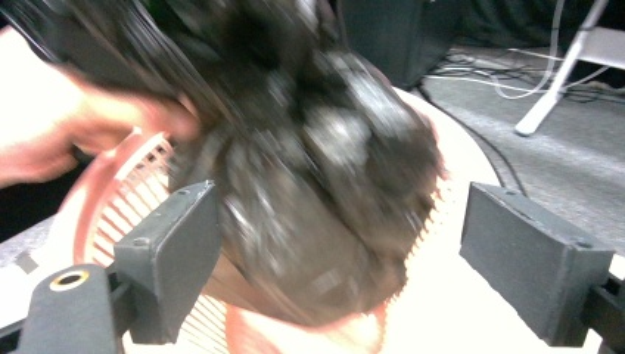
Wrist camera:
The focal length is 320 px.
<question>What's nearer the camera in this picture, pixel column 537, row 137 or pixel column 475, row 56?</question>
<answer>Pixel column 537, row 137.</answer>
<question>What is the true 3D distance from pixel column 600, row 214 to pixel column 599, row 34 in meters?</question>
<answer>About 0.85 metres.</answer>
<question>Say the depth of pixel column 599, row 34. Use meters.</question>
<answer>About 1.45 metres.</answer>
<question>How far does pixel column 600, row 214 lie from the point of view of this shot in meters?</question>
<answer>About 1.23 metres.</answer>
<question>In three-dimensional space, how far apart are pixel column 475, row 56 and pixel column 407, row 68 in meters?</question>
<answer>About 0.74 metres.</answer>
